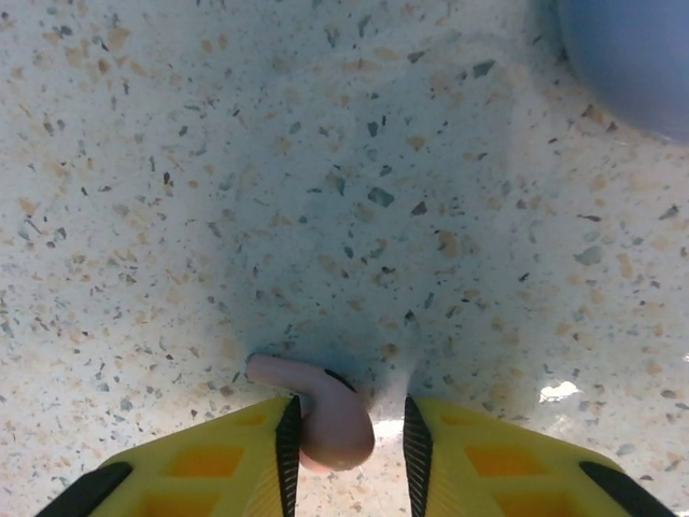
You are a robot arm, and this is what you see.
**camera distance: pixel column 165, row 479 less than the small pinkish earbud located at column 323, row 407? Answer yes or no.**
Yes

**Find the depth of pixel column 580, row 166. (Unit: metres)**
Pixel column 580, row 166 lies at roughly 0.074 metres from the camera.

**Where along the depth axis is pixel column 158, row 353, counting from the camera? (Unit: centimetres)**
Looking through the camera, pixel column 158, row 353 is about 10.0 centimetres away.

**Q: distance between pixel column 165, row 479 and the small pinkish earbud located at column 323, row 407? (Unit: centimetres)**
The distance separating pixel column 165, row 479 and the small pinkish earbud located at column 323, row 407 is roughly 3.6 centimetres.

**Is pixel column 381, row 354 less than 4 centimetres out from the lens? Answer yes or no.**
No

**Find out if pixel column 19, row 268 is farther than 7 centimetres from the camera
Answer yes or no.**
Yes

